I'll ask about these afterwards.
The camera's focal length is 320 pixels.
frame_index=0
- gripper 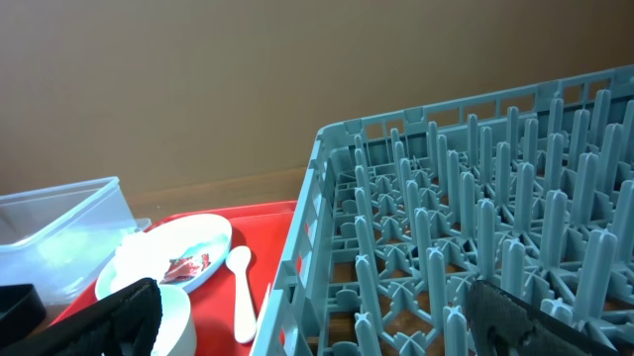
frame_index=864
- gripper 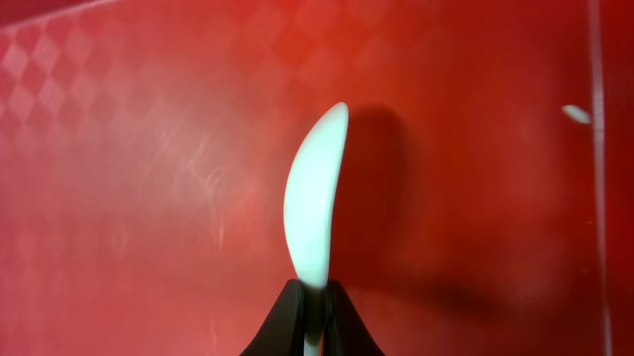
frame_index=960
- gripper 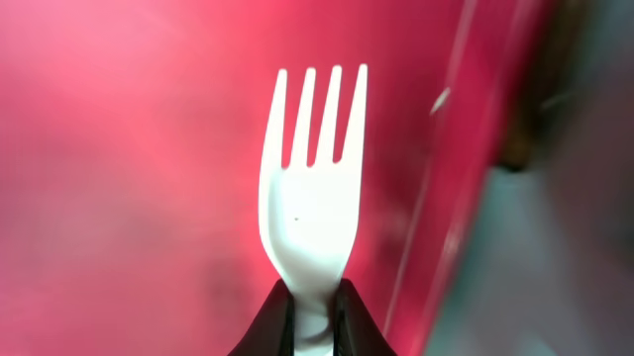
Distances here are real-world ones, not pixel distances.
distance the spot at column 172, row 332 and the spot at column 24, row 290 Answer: approx. 8.4 centimeters
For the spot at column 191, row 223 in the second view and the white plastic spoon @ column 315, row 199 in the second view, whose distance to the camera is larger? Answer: the spot at column 191, row 223 in the second view
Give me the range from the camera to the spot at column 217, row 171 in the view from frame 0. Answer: approx. 69.9 centimeters
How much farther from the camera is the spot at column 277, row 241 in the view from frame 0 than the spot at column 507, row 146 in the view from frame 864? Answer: 34.8 centimeters
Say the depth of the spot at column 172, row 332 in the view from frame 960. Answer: approx. 18.6 centimeters
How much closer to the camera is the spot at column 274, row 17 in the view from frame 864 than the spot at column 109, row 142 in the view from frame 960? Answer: 3.1 centimeters
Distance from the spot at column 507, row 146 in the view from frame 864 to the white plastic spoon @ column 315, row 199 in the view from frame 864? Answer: approx. 5.9 centimeters
